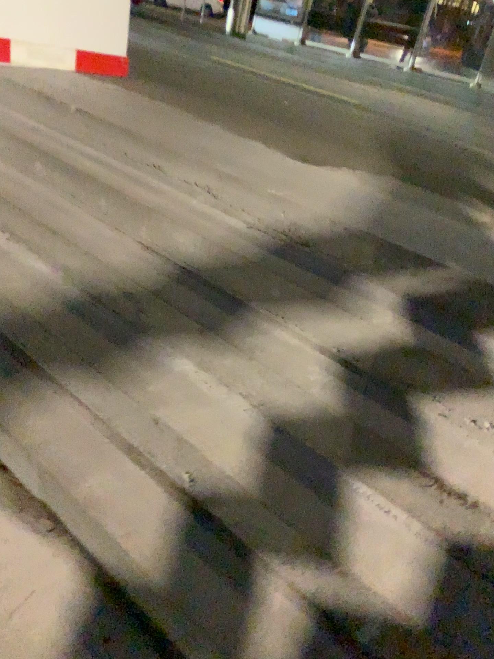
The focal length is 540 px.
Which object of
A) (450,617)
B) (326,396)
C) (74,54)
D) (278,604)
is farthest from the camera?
(74,54)

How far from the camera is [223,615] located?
1303 mm

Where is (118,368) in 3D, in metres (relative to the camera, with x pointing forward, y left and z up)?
(1.82, 0.43, -0.15)

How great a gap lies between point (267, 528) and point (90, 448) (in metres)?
0.62

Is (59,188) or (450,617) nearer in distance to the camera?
(450,617)

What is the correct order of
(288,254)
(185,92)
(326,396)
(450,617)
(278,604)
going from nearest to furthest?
1. (450,617)
2. (278,604)
3. (326,396)
4. (288,254)
5. (185,92)

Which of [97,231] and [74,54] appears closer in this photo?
[97,231]

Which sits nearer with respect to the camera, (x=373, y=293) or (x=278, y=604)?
(x=278, y=604)

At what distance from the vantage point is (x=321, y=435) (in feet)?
5.35

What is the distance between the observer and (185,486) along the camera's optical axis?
62.0 inches

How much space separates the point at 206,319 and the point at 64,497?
0.71m

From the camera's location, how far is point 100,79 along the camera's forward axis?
13.2 ft

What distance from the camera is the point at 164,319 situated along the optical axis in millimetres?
1935

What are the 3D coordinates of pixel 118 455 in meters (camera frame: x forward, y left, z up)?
(1.67, 0.39, -0.41)

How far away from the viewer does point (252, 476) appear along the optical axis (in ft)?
4.99

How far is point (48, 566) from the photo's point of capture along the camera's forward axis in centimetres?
150

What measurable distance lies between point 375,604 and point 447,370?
0.72 metres

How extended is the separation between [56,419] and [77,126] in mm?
1775

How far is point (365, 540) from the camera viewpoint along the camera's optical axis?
1378mm

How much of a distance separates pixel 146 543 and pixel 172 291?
0.90 meters

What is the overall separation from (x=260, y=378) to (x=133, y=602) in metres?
0.71

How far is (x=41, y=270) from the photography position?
7.44 ft

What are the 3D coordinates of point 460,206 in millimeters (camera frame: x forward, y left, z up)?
(2775, -1099, 597)
